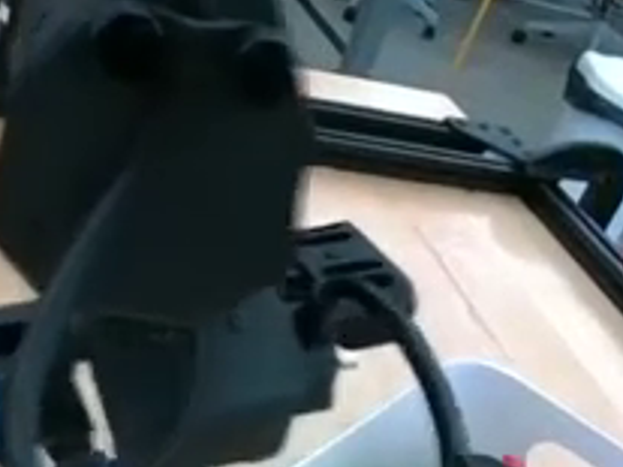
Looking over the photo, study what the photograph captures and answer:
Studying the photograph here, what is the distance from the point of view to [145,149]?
17.7 centimetres

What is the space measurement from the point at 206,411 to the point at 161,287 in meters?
0.058

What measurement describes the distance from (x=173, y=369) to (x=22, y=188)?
0.250 ft

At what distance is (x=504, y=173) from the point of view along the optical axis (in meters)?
0.738

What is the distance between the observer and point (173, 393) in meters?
0.237

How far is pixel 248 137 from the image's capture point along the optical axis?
0.597 ft

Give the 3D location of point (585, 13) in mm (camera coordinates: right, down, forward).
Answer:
(1268, -1020, 4910)

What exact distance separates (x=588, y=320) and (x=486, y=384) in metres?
0.271

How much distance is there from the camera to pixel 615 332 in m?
0.615

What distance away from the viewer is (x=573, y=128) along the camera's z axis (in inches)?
84.24

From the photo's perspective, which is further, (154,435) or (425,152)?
(425,152)

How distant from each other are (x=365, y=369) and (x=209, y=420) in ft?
0.852

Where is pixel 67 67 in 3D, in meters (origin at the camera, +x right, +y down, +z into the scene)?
(-0.043, -0.028, 0.169)

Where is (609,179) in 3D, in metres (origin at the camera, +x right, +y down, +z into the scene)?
(0.220, -0.038, 0.770)

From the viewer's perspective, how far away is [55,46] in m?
0.169

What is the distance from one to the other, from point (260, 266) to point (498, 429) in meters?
0.203

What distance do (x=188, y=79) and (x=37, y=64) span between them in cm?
2.6

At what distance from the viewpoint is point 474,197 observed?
0.725 metres

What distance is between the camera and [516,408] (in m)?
0.365
